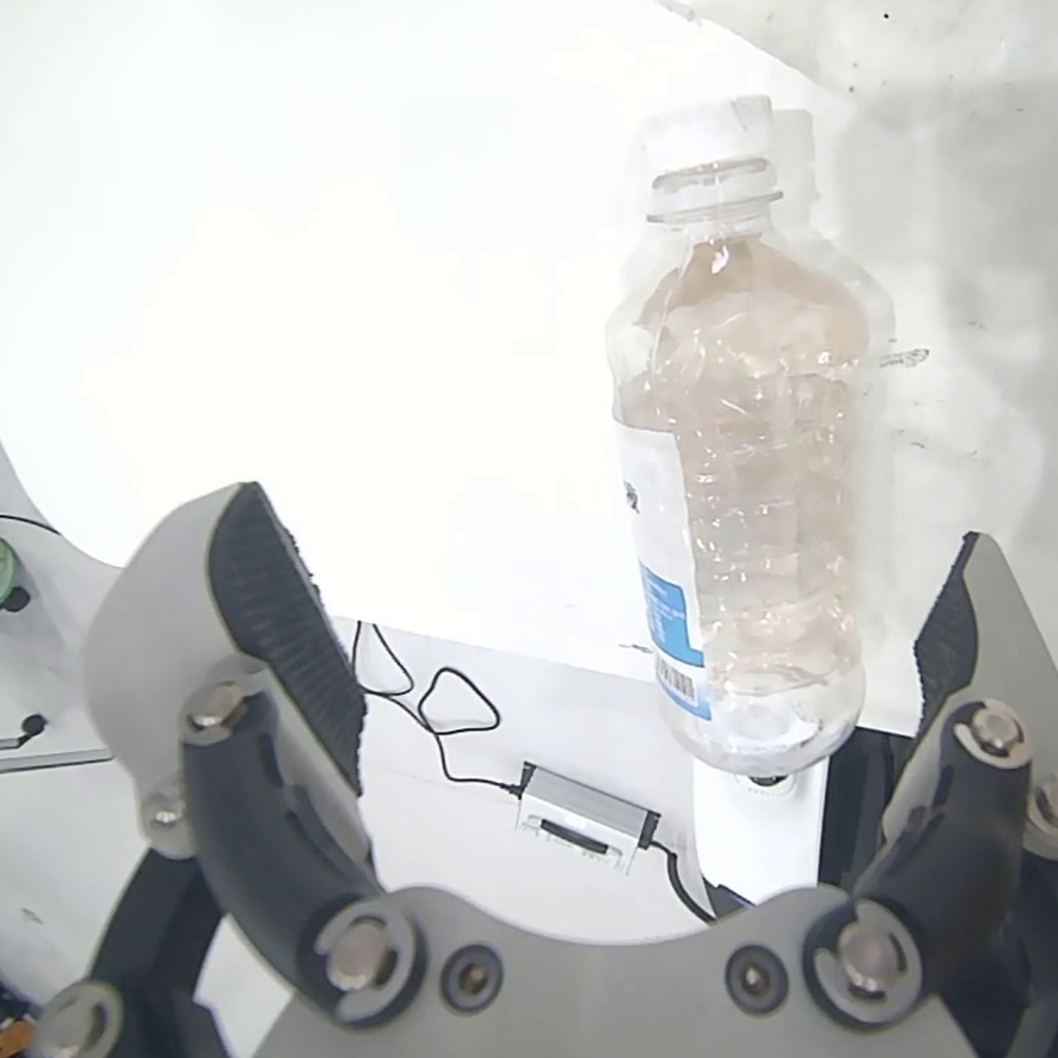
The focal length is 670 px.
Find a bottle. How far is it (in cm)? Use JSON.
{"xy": [737, 343], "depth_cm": 15.3}
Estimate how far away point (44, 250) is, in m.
0.27
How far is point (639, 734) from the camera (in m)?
1.24
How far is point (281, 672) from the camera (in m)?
0.09
